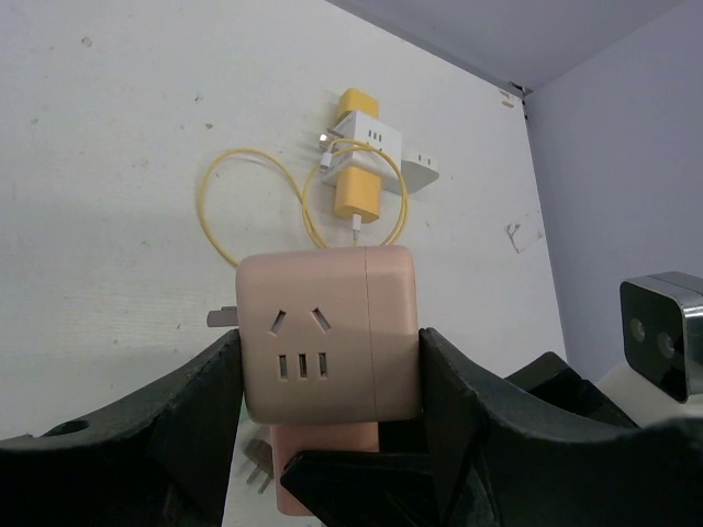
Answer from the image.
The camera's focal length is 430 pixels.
Operator: Compute the depth of pixel (256, 318) in camera coordinates. (Unit: centimetres)
Robot: The range from the camera to pixel (256, 318) is 12.9 centimeters.
Operator: which one is more distant pixel (143, 366) or pixel (659, 233)
Robot: Between pixel (143, 366) and pixel (659, 233), the object deeper in the scene is pixel (659, 233).
Operator: How far into the scene is pixel (74, 135), counting from the camera? (Unit: centimetres)
Robot: The estimated depth of pixel (74, 135) from the camera is 31.9 centimeters.
Operator: What's the distance from my viewpoint to pixel (361, 281)? (Unit: centimetres)
Robot: Seen from the camera, pixel (361, 281) lies at a depth of 12.4 centimeters.
Operator: Pixel (77, 221): less than 20 centimeters from camera? (Y/N)
Robot: N
Operator: What's the depth of pixel (219, 195) in this frame? (Unit: centimetres)
Robot: The picture puts pixel (219, 195) at a depth of 37.7 centimeters.
Operator: What distance separates pixel (256, 318) from pixel (74, 135)? (Unit: centimetres)
Robot: Measured point to point, pixel (256, 318) and pixel (74, 135) are 28.9 centimeters apart.
